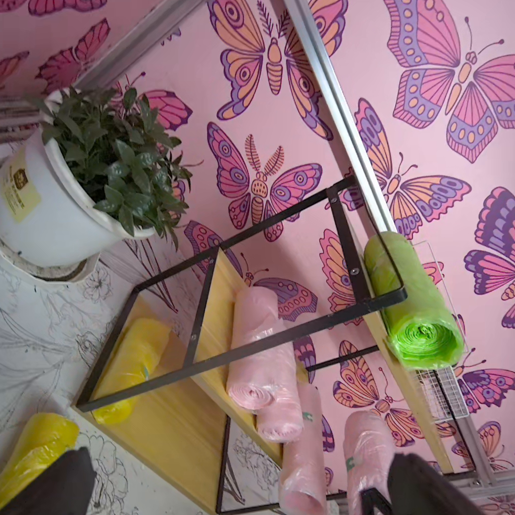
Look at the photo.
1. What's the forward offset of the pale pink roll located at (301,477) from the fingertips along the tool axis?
approx. 17.3 cm
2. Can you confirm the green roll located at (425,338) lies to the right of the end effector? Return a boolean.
true
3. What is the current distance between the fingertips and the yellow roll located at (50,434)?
approx. 29.3 cm
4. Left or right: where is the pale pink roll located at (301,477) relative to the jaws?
right
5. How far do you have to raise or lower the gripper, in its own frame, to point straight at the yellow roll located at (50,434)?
down by 17.3 cm
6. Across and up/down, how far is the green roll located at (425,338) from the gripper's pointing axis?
right by 15.3 cm / down by 8.2 cm
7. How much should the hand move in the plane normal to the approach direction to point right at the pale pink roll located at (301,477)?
right by 6.2 cm / down by 25.5 cm
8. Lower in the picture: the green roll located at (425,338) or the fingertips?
the fingertips
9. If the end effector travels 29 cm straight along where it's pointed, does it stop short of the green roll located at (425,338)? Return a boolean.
false
